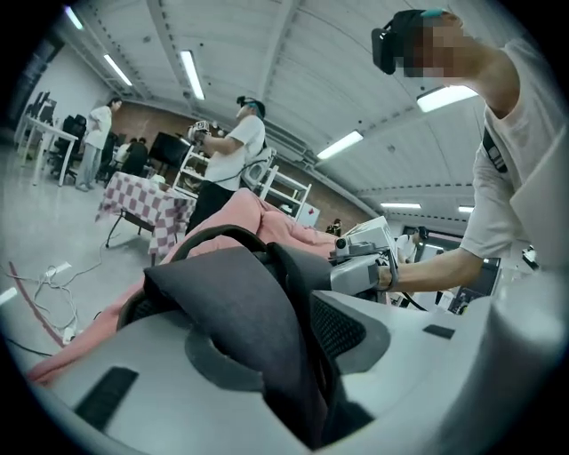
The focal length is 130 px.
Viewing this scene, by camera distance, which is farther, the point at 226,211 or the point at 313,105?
the point at 313,105

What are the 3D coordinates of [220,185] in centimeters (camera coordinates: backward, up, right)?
(-89.1, 28.6, -46.9)

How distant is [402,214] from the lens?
13.948ft

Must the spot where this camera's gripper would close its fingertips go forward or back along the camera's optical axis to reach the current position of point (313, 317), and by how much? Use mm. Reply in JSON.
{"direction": "back", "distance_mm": 25}

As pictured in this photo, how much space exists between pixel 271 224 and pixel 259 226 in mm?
46

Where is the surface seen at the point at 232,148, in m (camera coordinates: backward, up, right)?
(-0.856, 0.550, -0.387)

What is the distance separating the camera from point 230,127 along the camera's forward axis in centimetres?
315.4

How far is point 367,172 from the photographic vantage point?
10.296ft

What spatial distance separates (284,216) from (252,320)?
18.23 inches

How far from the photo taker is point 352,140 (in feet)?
6.262

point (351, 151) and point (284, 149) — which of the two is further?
point (284, 149)

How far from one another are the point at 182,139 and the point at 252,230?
390.6 centimetres

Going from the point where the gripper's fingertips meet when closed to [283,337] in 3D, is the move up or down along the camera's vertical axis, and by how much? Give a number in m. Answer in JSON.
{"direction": "down", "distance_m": 0.018}

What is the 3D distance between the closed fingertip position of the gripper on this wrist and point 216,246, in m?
0.271

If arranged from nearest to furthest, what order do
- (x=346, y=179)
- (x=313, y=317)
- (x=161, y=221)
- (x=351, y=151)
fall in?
(x=313, y=317)
(x=161, y=221)
(x=351, y=151)
(x=346, y=179)

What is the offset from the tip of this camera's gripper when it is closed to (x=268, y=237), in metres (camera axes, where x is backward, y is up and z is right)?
(-0.352, 0.009, -0.068)

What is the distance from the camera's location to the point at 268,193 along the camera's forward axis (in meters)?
3.414

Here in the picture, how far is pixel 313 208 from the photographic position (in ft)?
11.751

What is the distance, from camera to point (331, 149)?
2399 mm

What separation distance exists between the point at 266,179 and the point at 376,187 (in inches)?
128.46

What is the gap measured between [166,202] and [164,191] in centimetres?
25.4

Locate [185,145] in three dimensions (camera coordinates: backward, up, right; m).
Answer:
(-2.582, 1.982, -2.501)

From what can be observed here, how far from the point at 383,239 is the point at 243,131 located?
3.518 ft

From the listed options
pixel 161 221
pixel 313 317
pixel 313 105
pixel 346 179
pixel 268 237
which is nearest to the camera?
pixel 313 317

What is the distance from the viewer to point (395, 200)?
11.567 feet

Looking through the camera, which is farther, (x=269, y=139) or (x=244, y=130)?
(x=269, y=139)

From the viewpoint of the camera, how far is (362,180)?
143.41 inches
